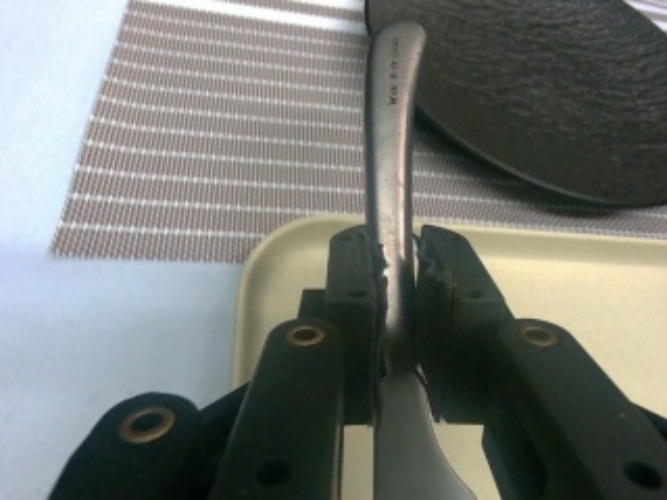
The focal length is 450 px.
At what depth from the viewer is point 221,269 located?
0.167 metres

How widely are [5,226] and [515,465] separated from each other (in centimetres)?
17.5

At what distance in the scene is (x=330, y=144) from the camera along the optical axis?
0.680ft

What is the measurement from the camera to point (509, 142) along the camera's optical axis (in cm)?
21.0

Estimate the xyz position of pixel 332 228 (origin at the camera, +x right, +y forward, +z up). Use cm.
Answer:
(0.0, 17.0, 0.8)

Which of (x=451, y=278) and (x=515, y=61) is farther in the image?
(x=515, y=61)

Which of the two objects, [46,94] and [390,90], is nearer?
[390,90]

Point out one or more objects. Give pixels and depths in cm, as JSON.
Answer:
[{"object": "knife", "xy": [390, 196], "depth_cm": 9.9}]

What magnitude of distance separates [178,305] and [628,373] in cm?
17.2

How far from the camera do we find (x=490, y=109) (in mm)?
226

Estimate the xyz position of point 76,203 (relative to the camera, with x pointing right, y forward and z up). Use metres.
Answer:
(-0.094, 0.169, 0.017)

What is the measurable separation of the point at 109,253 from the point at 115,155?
1.77 inches

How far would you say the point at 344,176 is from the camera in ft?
0.655

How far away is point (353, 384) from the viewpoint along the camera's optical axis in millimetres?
78

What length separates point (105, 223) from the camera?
0.168m

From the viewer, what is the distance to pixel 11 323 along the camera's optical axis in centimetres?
14.5

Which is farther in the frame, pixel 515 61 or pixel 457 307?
pixel 515 61

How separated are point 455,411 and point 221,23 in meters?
0.230
